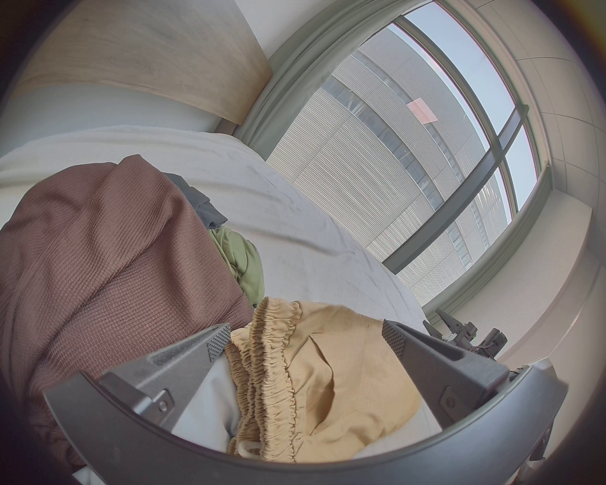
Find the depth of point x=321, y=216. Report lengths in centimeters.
87.0 cm.
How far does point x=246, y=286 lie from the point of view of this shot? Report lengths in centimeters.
18.7 cm.
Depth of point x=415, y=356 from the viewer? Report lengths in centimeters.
5.6 cm.
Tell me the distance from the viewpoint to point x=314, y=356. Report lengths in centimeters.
13.6 cm.
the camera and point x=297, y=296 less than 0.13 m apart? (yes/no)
No.
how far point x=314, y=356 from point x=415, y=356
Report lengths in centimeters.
10.7 cm.
